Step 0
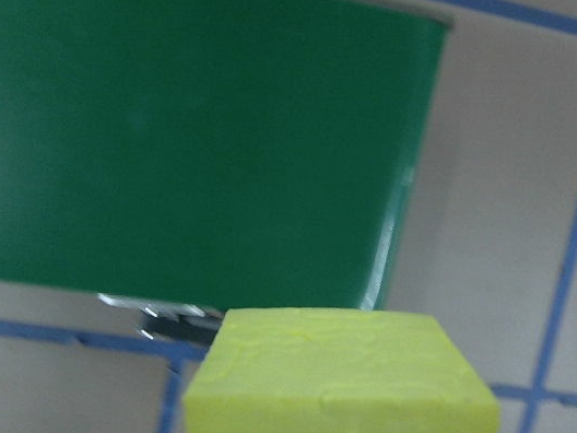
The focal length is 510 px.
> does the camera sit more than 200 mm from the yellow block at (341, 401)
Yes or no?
no
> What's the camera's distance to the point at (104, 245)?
226 mm
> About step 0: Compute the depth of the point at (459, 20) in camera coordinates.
305 mm
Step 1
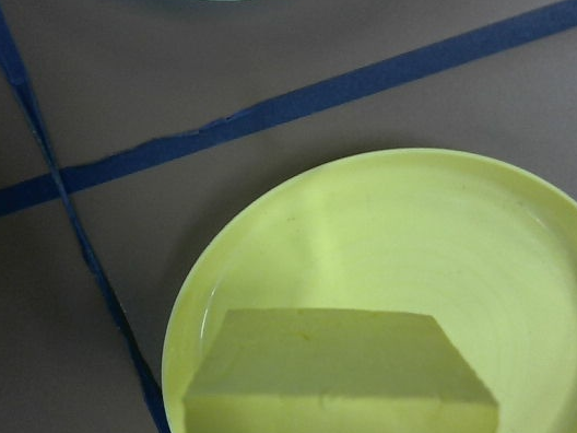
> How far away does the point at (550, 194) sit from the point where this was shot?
187 mm
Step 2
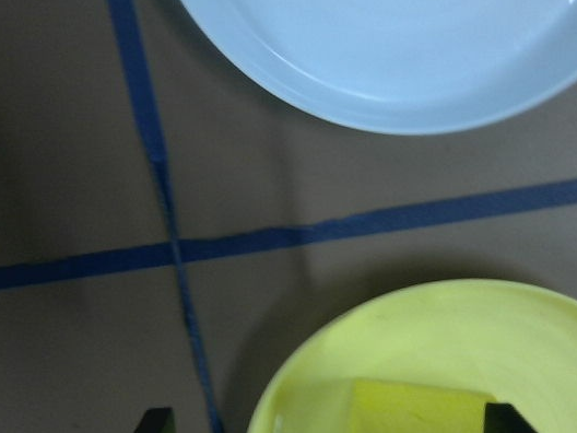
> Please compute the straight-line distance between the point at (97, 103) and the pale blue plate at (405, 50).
123 mm
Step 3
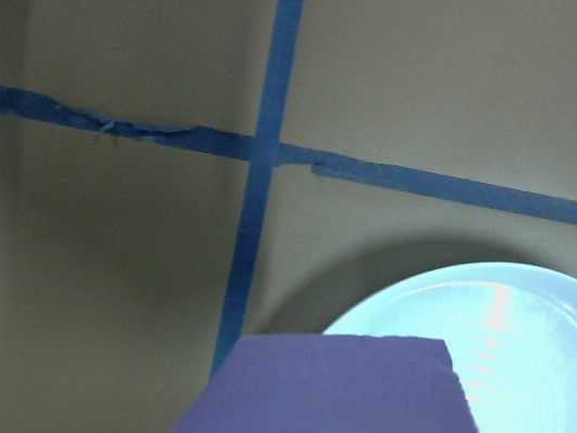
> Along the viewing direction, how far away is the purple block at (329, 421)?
112 mm
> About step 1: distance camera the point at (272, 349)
122 mm
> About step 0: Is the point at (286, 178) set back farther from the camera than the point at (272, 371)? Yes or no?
yes
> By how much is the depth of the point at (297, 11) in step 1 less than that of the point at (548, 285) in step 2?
30 mm
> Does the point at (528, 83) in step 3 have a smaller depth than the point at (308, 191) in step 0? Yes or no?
yes
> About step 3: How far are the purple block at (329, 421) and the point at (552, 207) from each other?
161 mm
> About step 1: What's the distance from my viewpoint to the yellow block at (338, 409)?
98 mm
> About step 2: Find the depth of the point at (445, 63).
195 mm
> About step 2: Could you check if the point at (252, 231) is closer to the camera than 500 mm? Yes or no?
yes
